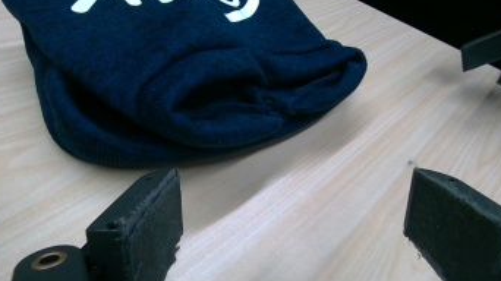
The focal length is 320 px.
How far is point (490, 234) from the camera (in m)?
0.07
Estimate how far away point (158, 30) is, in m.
0.17
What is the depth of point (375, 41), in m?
0.35
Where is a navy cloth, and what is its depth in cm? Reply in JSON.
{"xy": [185, 75], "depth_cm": 14.7}
